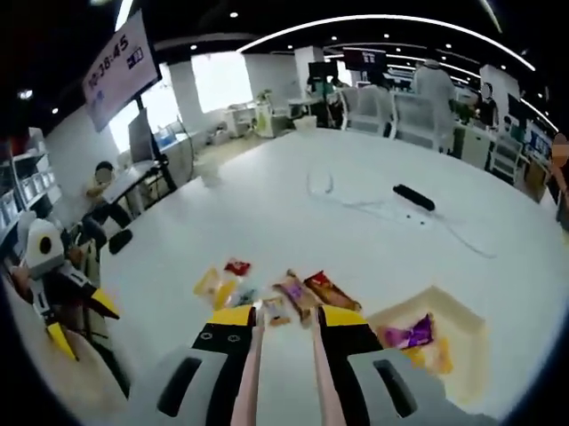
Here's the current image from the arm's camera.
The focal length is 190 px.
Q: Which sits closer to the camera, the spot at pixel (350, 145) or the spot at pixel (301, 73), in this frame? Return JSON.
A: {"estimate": "spot at pixel (350, 145)"}
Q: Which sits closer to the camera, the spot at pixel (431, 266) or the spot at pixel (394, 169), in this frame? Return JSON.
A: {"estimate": "spot at pixel (431, 266)"}
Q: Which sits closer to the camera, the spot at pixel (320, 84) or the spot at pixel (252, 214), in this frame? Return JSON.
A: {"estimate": "spot at pixel (252, 214)"}
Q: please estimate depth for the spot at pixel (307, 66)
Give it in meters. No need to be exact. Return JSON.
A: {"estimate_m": 4.48}
